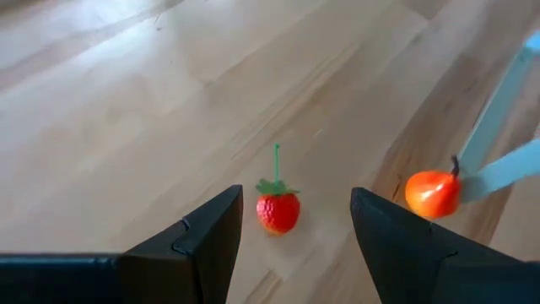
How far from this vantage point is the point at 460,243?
0.06m

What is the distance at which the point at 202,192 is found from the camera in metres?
0.17

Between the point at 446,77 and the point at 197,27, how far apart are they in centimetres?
22.8

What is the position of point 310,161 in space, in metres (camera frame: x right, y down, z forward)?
(0.027, 0.005, 0.190)

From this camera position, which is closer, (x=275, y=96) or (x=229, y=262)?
(x=229, y=262)

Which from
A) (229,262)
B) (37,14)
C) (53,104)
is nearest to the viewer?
(229,262)

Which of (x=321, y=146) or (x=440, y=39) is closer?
(x=321, y=146)

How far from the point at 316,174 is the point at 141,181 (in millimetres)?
113

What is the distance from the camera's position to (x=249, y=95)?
0.688ft

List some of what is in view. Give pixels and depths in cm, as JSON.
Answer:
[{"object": "strawberry", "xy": [277, 209], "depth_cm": 15.8}, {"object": "orange-red fruit", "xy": [432, 193], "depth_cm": 16.7}]

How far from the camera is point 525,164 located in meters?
0.14

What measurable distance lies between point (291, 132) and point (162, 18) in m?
0.15

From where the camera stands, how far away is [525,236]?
0.604ft

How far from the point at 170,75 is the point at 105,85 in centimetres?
4.6

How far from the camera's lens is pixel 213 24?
0.789ft

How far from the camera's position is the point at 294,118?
20.5 centimetres

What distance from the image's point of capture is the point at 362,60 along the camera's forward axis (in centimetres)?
24.4

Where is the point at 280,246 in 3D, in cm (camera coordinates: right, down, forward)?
(0.5, 5.4, 16.1)
